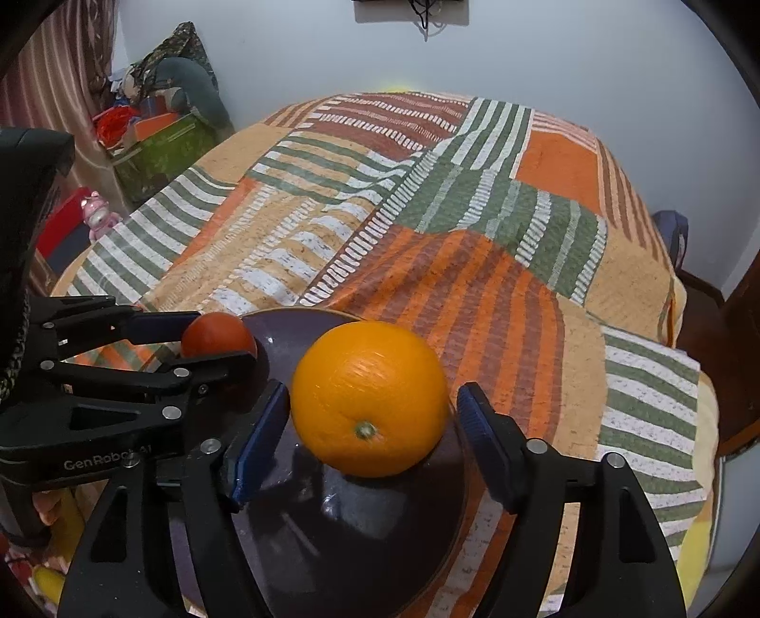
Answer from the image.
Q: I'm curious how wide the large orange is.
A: 5.6 cm
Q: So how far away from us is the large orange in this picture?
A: 8.8 cm
